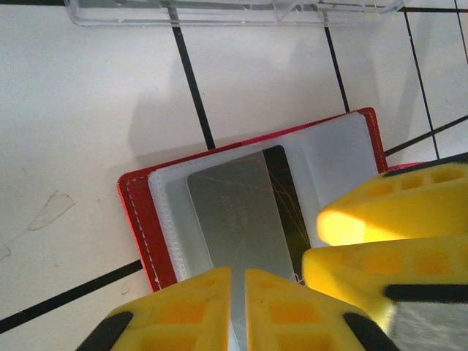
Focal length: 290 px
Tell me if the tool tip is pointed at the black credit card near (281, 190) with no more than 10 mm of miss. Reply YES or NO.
NO
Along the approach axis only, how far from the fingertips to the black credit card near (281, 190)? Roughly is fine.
5 cm
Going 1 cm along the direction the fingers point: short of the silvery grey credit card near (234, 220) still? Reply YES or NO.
YES
